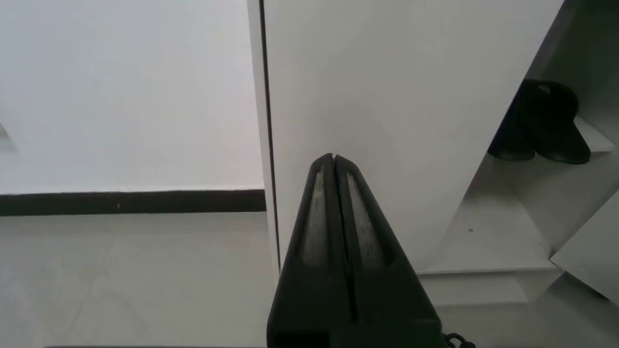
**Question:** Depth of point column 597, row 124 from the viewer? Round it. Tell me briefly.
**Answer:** Estimated at 46 cm.

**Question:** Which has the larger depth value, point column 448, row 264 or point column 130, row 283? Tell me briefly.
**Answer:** Point column 130, row 283 is farther.

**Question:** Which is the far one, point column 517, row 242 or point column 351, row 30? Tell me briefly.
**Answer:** Point column 517, row 242 is deeper.

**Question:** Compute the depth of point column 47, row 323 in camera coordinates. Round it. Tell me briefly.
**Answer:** About 56 cm from the camera.

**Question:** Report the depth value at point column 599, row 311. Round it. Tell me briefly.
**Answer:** Close to 61 cm.

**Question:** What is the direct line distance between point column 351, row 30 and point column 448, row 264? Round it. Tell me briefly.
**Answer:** I get 41 cm.

